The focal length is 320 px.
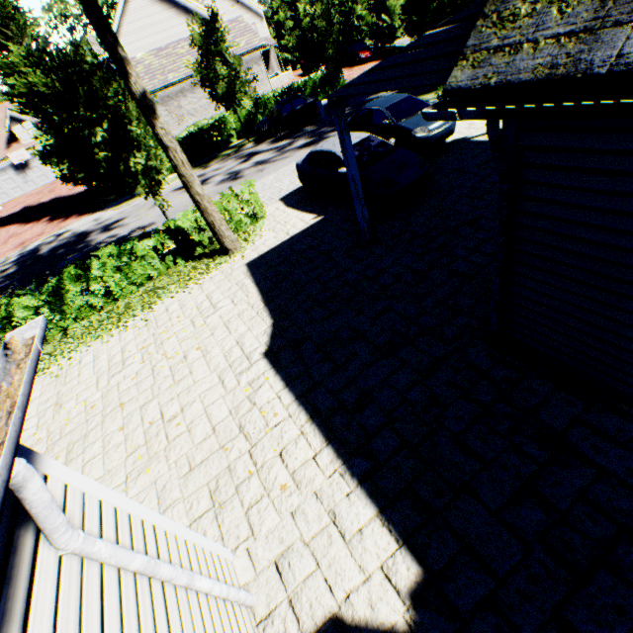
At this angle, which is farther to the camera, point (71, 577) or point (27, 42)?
point (27, 42)

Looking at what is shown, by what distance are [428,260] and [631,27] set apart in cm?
488

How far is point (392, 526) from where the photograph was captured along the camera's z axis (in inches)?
142

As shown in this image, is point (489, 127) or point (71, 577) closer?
point (71, 577)

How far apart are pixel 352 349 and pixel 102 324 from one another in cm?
790

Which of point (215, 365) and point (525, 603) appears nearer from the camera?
point (525, 603)

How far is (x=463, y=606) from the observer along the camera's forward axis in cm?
298

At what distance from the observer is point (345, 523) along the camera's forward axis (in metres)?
3.78

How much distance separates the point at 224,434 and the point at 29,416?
5.51 metres

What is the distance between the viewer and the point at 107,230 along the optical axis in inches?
696

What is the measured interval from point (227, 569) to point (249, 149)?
23478 millimetres

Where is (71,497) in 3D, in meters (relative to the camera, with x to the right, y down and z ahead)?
(-1.73, 1.27, 2.23)

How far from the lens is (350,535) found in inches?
145

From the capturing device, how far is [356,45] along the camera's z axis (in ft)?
104

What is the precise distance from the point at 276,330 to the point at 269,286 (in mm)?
1797

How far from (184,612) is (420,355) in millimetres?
4198

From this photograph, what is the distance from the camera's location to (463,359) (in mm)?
4883

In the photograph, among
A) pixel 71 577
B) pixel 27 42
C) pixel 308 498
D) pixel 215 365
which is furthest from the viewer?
pixel 27 42

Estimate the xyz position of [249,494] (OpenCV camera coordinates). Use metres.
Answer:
(-0.93, 2.47, 4.40)

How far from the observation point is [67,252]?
16.9 m

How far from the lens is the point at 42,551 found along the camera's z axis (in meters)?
1.80

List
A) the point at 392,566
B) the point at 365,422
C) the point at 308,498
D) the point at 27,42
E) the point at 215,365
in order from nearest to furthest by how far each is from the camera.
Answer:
1. the point at 392,566
2. the point at 308,498
3. the point at 365,422
4. the point at 215,365
5. the point at 27,42

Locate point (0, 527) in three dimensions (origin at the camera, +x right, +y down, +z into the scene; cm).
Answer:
(-167, 112, 168)
